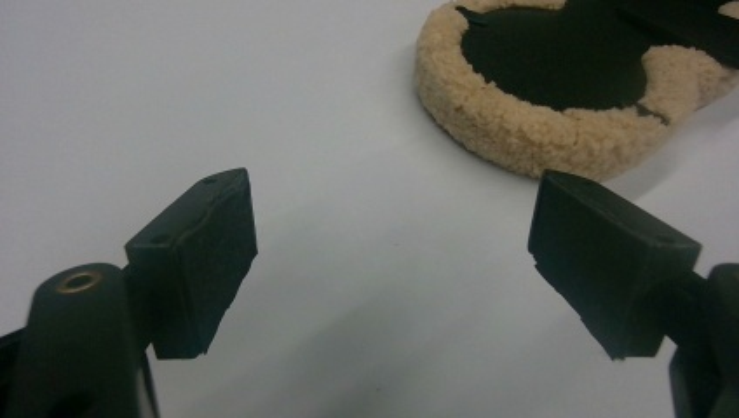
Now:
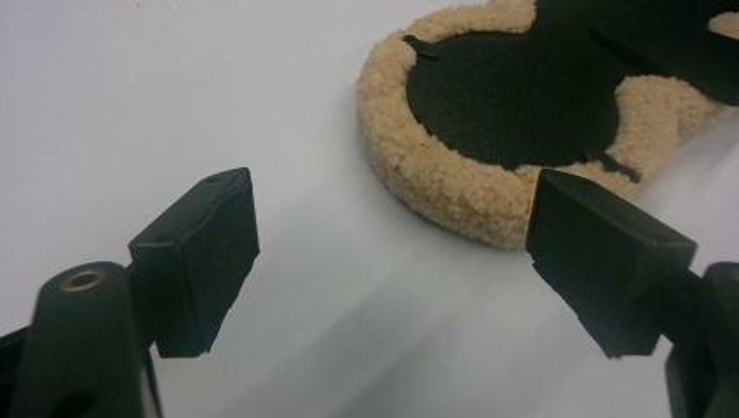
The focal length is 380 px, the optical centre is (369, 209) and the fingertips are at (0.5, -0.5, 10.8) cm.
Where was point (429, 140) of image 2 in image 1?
[488, 85]
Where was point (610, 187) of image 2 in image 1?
[644, 127]
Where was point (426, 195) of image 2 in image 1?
[486, 131]
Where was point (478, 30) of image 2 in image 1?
[519, 5]
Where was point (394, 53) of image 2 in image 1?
[450, 18]
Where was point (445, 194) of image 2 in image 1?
[505, 127]
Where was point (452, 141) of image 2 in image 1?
[506, 88]
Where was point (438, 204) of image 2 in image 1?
[497, 138]
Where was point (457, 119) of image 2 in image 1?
[508, 72]
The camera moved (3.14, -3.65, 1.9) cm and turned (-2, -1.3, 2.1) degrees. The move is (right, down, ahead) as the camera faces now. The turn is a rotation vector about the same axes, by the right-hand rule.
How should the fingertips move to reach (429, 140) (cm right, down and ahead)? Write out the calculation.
Same point in image 1: (488, 85)
Lens distortion: small
With the camera's turn undone = (488, 85) rotated by (2, 1.3, -2.1) degrees = (494, 65)
Shift in y = 65 - 140 = -75 px
Pixels from centre = 65 - 209 = -144 px
Depth = (focal length * move down - pixels from centre * move ahead) / shift = (380 * (-3.65) - (-144) * 1.9) / (-75) = (-1387 - (-273.6)) / (-75) = -1113.4 / (-75) = 14.8 cm
Right of the camera = (x - centre x) * depth / focal length = (429 - 369) * 14.8 / 380 = 2.3 cm
Down from the camera = (y - centre y) * depth / focal length = (140 - 209) * 14.8 / 380 = -2.7 cm
From the fingertips = (right, down, depth) - fingertips = (2.3, -2.7, 14.8) - (0.5, -0.5, 10.8) = (1.8, -2.2, 4.0) cm
Is that point where the fingertips would close? no
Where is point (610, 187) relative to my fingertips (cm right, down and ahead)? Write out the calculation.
Same point in image 1: (644, 127)
Lens distortion: small
With the camera's turn undone = (644, 127) rotated by (2, 1.3, -2.1) degrees = (656, 101)
Shift in y = 101 - 187 = -86 px
Pixels from centre = 101 - 209 = -108 px
Depth = (focal length * move down - pixels from centre * move ahead) / shift = (380 * (-3.65) - (-108) * 1.9) / (-86) = (-1387 - (-205.2)) / (-86) = -1181.8 / (-86) = 13.7 cm
Right of the camera = (x - centre x) * depth / focal length = (610 - 369) * 13.7 / 380 = 8.7 cm
Down from the camera = (y - centre y) * depth / focal length = (187 - 209) * 13.7 / 380 = -0.8 cm
From the fingertips = (right, down, depth) - fingertips = (8.7, -0.8, 13.7) - (0.5, -0.5, 10.8) = (8.2, -0.3, 2.9) cm
Is that point where the fingertips would close? no
